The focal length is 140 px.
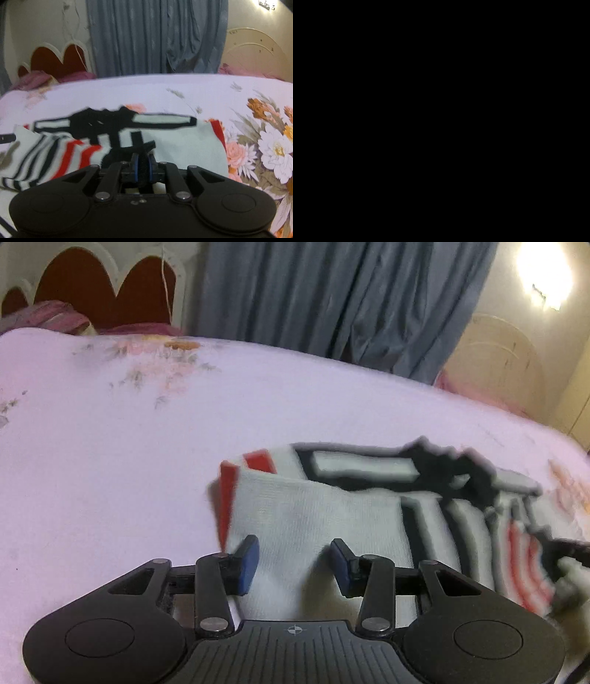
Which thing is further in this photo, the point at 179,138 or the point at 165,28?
the point at 165,28

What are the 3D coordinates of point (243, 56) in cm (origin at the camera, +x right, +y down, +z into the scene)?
(123.2, -85.3, 120.0)

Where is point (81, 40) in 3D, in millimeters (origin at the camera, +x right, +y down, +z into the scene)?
(-745, -991, 1256)

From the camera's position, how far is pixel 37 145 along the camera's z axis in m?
0.230

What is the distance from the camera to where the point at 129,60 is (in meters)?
1.363

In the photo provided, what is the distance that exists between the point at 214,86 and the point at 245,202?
0.420 metres

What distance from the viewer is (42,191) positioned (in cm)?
4.8

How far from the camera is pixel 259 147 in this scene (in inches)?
7.69

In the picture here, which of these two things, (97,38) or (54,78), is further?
(54,78)

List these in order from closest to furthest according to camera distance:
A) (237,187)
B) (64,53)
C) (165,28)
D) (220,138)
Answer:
(237,187) → (220,138) → (165,28) → (64,53)

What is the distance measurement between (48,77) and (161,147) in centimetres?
163.9

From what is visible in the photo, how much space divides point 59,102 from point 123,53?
1.176 metres

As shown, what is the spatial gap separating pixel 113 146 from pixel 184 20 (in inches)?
55.91

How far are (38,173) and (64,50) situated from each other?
1.711 meters

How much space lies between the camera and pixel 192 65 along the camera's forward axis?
127.1 cm

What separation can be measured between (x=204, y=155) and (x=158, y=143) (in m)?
0.077

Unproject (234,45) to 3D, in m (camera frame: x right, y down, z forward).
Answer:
(1.068, -0.946, 1.145)

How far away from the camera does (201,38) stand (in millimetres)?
1041

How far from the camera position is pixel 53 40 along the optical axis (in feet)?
3.963

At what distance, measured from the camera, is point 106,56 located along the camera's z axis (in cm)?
133.3

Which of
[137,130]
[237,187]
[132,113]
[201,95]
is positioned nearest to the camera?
[237,187]

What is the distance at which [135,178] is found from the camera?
90 mm

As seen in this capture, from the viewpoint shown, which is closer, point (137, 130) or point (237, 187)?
point (237, 187)
